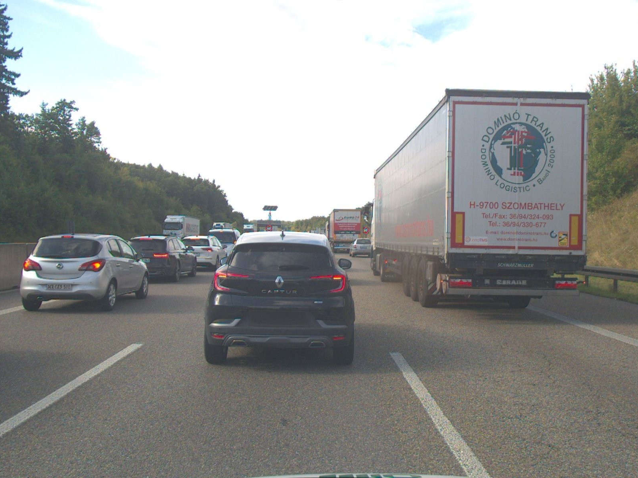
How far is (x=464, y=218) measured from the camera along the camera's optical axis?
11234 millimetres

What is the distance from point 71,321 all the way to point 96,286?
3.37ft

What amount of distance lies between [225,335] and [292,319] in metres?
0.75

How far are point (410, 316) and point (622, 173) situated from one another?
27.0 metres

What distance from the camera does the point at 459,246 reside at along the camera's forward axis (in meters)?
11.3

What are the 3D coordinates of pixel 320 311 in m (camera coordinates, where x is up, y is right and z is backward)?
(-0.76, 0.02, -7.09)

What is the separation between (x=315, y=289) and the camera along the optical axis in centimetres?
716

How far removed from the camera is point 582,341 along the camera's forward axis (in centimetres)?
963

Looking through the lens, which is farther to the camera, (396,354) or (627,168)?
(627,168)

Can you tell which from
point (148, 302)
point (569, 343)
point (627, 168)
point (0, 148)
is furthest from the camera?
point (0, 148)

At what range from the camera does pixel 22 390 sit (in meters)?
6.42

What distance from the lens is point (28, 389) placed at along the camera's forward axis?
651 cm

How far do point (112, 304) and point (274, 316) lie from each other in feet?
21.9

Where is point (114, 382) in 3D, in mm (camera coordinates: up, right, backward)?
(-1430, -2136, -6789)

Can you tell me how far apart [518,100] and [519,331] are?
384cm

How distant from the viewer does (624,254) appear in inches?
1007

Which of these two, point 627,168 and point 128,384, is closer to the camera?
point 128,384

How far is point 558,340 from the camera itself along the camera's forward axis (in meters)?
9.62

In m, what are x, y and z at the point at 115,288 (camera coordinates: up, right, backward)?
(-0.96, -4.06, -13.01)

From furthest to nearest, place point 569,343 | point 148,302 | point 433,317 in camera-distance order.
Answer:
point 148,302 → point 433,317 → point 569,343

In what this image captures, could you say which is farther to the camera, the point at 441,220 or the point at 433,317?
the point at 433,317

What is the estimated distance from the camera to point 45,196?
71.6 metres

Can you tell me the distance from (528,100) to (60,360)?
333 inches
